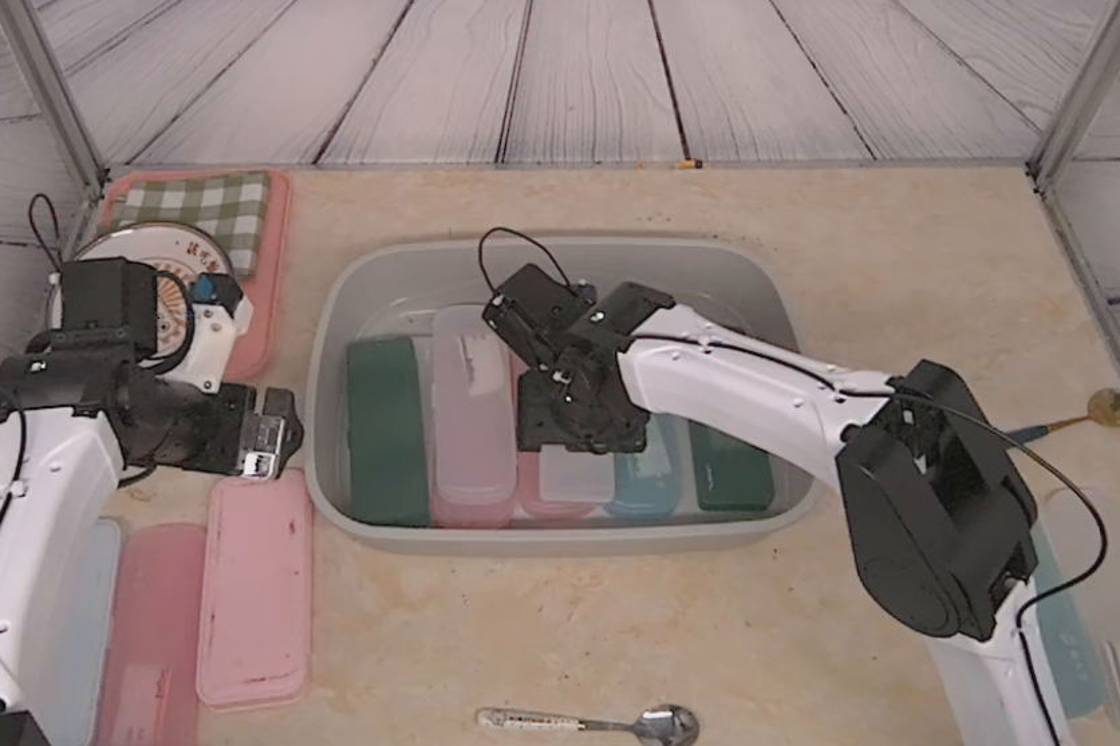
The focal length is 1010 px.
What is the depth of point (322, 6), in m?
1.094
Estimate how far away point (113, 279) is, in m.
0.656
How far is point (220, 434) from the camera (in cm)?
73.3
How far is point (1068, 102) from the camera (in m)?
1.180
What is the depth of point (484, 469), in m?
0.935
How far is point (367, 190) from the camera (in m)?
1.227
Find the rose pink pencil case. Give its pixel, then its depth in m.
(150, 699), 0.824 m
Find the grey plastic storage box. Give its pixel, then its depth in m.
(399, 425), 0.965 m
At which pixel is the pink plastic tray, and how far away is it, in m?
(263, 292), 1.110 m
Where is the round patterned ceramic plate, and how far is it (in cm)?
(176, 253), 112.1 cm
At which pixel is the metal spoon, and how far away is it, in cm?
(671, 729), 79.6 cm
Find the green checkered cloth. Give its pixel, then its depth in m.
(227, 205), 1.185 m
